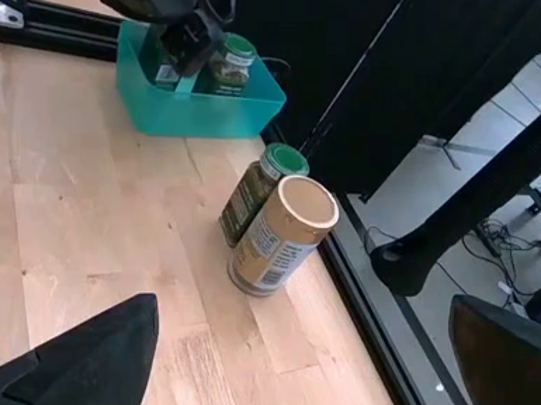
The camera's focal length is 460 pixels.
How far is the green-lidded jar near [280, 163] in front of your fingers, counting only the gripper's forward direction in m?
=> around 0.306 m
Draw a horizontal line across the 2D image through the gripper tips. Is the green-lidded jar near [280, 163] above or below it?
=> above
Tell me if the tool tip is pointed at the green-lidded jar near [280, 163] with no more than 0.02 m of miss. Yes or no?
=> no
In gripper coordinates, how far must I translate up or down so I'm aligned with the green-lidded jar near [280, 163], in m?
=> down 0.031 m
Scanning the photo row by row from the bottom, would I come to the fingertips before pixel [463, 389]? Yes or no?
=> no
